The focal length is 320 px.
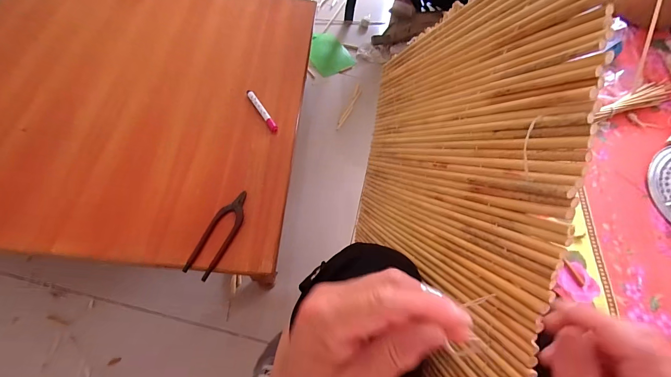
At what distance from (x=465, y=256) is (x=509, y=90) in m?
0.161

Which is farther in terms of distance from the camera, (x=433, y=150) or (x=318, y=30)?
(x=318, y=30)

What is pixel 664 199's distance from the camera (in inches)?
36.01

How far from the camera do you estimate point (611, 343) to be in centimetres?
16.8

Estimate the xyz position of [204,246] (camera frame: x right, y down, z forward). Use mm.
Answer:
(-211, 92, 517)

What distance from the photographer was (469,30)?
1.198ft

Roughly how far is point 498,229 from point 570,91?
4.71 inches

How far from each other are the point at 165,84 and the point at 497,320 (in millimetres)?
686

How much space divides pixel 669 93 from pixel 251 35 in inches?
55.34

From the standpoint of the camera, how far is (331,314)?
6.54 inches

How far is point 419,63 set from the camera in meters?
0.488

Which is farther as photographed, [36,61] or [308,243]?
[308,243]

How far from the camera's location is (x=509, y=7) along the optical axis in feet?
0.986

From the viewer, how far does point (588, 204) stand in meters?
0.885

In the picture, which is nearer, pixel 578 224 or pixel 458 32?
pixel 458 32

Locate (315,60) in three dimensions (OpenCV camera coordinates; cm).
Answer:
(-6.7, -42.9, 107.4)

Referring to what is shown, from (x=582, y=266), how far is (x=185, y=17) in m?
1.137

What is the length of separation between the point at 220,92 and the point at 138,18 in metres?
0.281

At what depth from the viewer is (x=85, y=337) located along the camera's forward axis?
0.654 metres

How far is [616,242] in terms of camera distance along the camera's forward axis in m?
0.848

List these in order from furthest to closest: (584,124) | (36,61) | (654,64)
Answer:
(654,64)
(36,61)
(584,124)

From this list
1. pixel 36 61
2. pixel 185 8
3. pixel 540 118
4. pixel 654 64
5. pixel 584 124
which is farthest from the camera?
pixel 654 64

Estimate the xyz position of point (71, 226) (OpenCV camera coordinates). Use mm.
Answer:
(-436, 62, 531)
